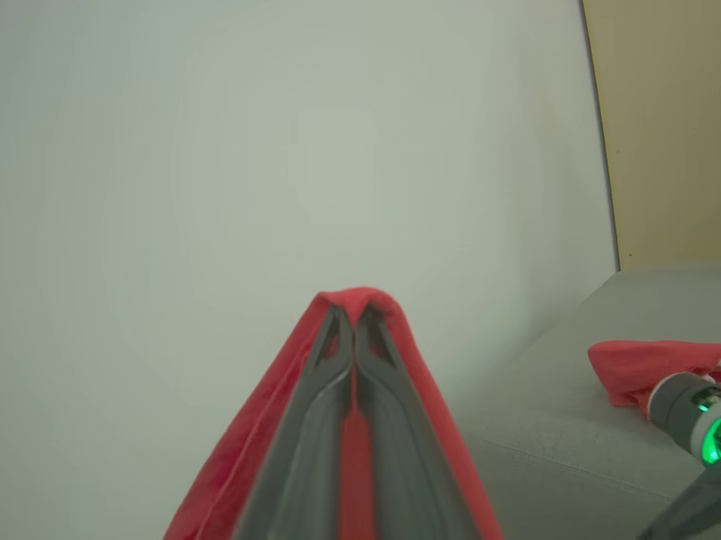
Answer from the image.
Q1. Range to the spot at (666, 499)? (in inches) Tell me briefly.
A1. Roughly 15.3 inches.

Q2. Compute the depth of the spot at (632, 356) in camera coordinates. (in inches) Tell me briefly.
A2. Approximately 18.9 inches.

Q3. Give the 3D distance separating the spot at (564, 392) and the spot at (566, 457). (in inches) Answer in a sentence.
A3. I get 5.3 inches.

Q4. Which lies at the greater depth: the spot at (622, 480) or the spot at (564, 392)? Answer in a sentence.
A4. I think the spot at (564, 392).

